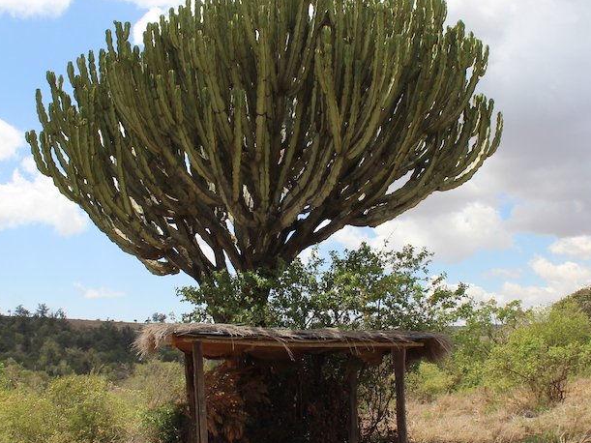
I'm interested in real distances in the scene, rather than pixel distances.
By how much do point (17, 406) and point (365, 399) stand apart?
646 cm

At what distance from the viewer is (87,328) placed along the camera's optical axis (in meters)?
44.8

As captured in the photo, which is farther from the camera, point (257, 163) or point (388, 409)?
point (388, 409)

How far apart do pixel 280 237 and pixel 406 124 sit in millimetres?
2453

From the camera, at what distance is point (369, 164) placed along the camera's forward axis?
10693 millimetres

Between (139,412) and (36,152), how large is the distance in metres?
4.19

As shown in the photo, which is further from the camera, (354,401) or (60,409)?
(60,409)

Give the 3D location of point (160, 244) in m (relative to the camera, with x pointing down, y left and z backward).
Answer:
(0.33, 1.95, -11.16)

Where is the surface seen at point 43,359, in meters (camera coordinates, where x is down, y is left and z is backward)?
(5.52, 10.13, -30.98)

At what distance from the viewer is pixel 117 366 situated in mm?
30635

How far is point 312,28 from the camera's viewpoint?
411 inches

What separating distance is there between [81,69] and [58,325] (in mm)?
32539

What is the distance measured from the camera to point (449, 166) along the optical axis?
11.1 metres

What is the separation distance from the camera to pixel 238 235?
11.2 meters

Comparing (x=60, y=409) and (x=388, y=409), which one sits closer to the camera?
(x=388, y=409)

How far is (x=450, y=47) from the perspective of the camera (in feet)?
36.2

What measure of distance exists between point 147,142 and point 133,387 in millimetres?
10039

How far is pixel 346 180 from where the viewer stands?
1085 cm

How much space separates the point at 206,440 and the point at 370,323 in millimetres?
2969

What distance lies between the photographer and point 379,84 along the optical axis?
9.85 metres

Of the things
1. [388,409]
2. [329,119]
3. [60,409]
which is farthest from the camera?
[60,409]

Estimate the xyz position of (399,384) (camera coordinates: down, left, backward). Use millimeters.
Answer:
(2068, -1326, -9803)

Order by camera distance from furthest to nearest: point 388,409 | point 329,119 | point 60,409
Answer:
point 60,409 > point 388,409 > point 329,119
